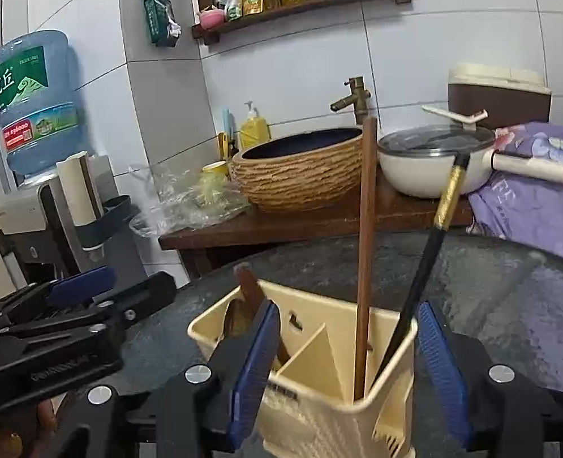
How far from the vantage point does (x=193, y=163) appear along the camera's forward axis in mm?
1114

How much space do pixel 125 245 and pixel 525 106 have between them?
1212 millimetres

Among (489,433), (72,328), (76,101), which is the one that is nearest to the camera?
(489,433)

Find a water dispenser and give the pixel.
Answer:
(37, 106)

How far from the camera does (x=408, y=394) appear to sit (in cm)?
19.5

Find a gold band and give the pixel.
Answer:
[449,201]

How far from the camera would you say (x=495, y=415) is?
0.058 metres

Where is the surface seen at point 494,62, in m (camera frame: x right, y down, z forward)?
(0.657, -0.536, 0.862)

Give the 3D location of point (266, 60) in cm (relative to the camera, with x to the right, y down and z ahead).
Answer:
(-7.0, -56.9, 109.0)

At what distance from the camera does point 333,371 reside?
242mm

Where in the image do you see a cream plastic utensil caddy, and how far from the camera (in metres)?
[331,412], 0.155 metres

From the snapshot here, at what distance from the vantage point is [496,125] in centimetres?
73.5

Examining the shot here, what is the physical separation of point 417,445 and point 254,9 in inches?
44.82

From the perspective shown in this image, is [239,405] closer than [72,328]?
Yes

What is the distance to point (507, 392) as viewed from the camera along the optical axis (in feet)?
0.200

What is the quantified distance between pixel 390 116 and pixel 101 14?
3.177 ft

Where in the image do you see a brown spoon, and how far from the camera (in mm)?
(249, 299), 264 mm

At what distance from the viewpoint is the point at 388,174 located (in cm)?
76.2

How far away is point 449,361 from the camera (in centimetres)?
8.0

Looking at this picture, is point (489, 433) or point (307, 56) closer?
point (489, 433)

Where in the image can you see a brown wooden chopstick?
(365,248)

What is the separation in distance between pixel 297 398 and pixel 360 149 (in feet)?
2.275
